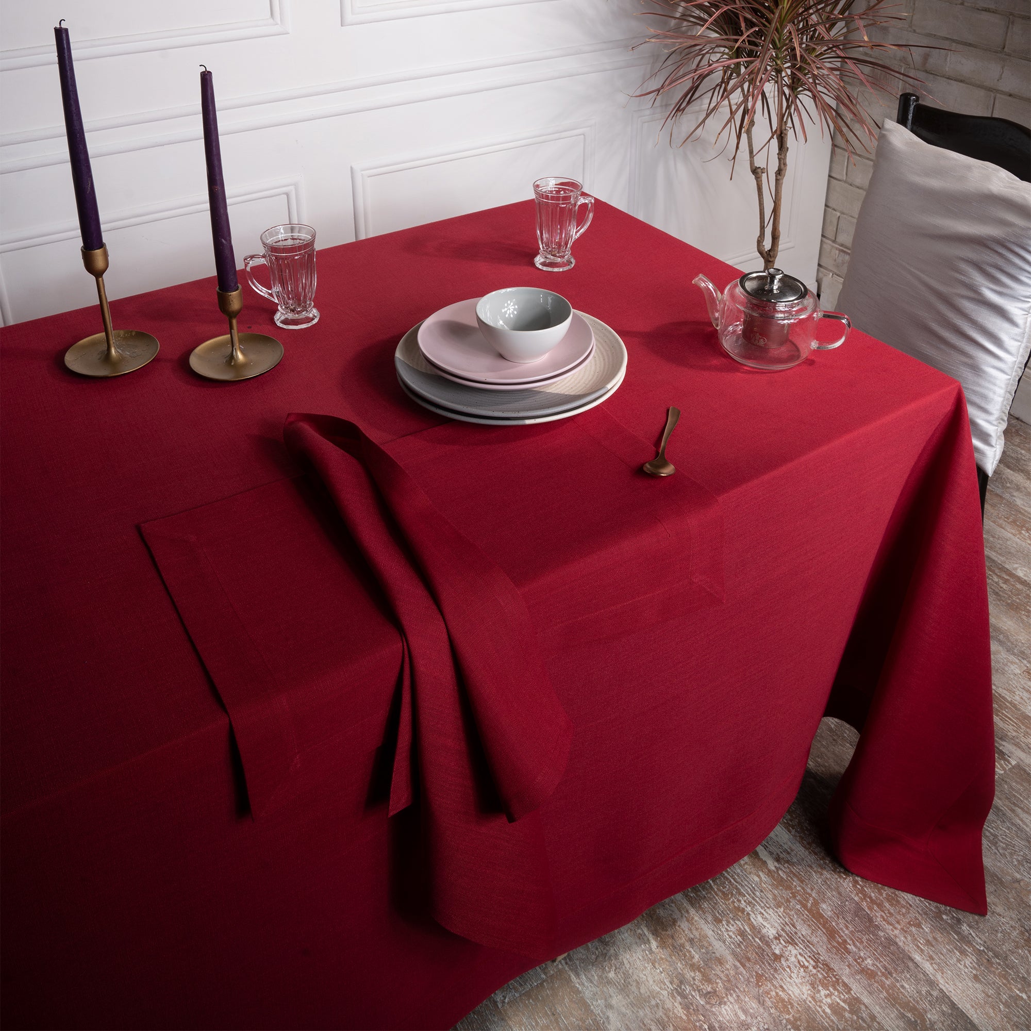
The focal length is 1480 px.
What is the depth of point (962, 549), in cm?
188.0
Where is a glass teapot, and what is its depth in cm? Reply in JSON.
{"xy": [768, 319], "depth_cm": 186.4}
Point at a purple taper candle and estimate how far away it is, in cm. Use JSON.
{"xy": [78, 146], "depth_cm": 166.1}
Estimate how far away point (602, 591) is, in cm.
159.5
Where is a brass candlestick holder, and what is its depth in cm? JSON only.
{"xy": [111, 340], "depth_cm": 186.1}
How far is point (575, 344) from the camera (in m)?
1.81
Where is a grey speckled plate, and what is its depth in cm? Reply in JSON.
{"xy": [515, 401], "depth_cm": 174.7}
